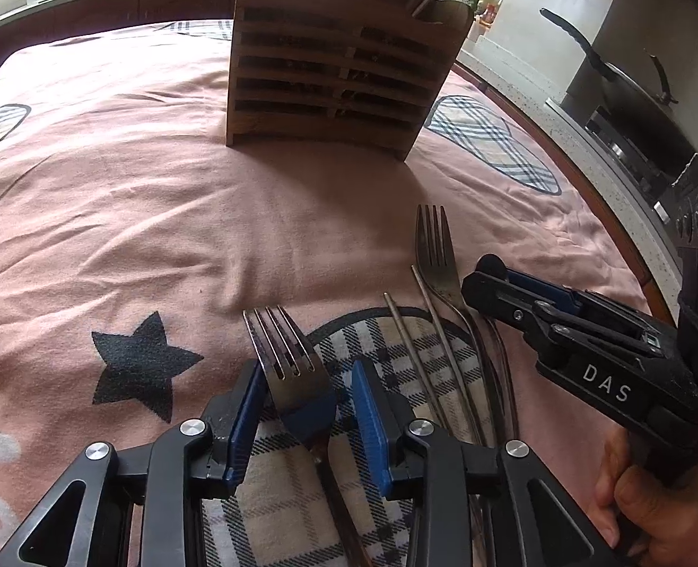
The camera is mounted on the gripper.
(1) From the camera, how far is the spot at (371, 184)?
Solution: 21.1 centimeters
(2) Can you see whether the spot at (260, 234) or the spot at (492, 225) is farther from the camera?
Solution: The spot at (492, 225)
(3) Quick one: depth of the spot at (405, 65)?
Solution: 17.9 centimeters
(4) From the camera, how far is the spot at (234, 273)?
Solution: 14.1 centimeters
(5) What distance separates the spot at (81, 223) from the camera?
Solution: 12.4 centimeters
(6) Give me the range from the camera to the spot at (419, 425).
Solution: 8.2 centimeters
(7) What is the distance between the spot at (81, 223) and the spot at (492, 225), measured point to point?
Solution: 27.0 centimeters
